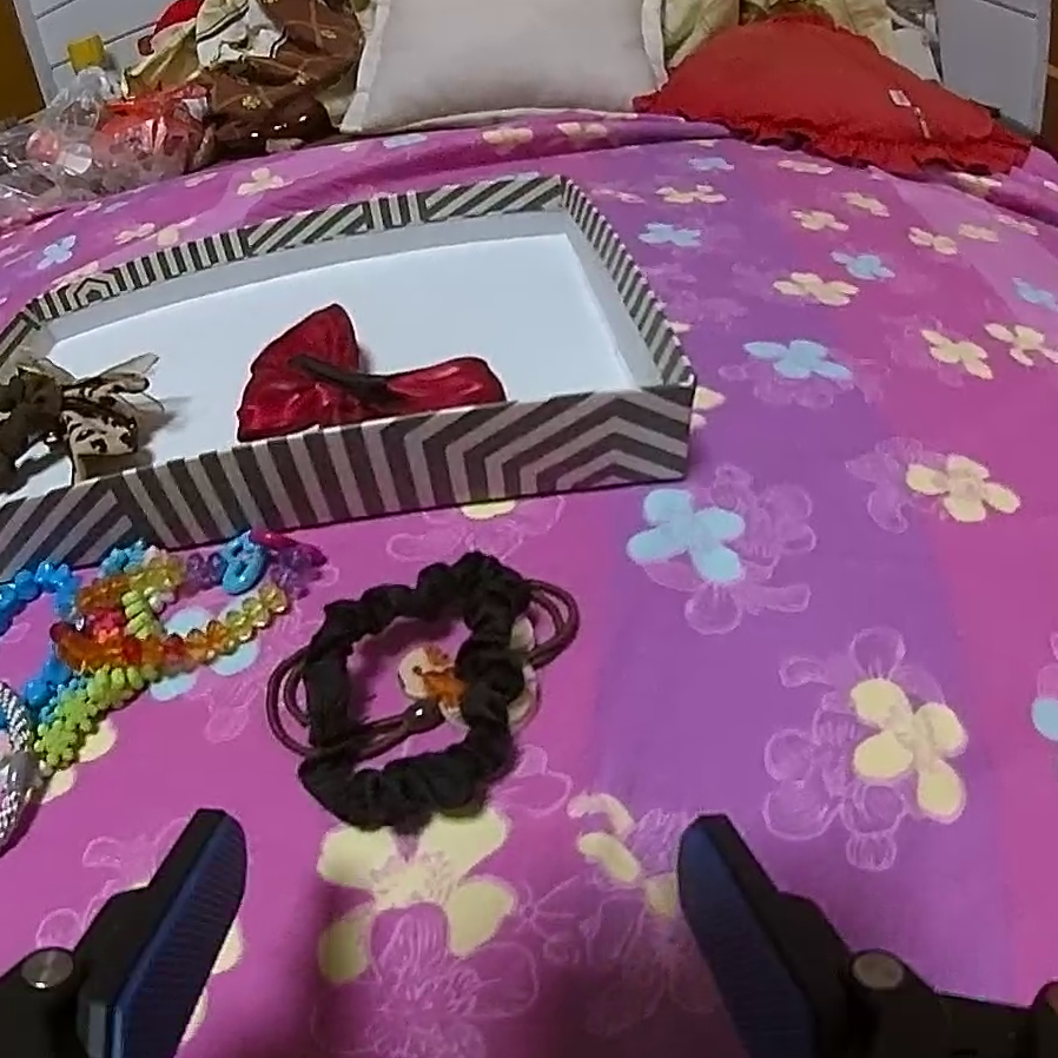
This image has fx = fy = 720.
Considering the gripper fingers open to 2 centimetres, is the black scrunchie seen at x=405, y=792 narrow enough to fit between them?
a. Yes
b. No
b
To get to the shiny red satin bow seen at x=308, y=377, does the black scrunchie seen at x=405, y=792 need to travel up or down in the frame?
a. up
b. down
a
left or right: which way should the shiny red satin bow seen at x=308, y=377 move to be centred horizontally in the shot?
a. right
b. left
a
